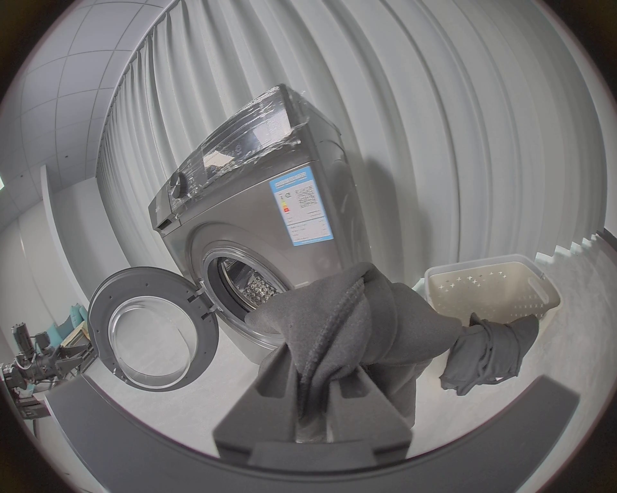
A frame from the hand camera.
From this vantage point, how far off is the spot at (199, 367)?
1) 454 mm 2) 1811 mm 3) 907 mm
1)
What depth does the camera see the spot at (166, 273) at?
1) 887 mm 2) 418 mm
2)
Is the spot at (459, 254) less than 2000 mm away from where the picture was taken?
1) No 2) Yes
2)
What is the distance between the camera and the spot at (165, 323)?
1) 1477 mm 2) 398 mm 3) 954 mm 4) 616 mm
2)
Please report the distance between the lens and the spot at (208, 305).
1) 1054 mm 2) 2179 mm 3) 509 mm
3)
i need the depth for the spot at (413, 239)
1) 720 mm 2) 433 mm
1)
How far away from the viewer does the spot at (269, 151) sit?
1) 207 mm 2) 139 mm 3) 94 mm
1)
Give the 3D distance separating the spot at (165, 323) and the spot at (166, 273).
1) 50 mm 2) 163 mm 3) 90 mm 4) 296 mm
2)
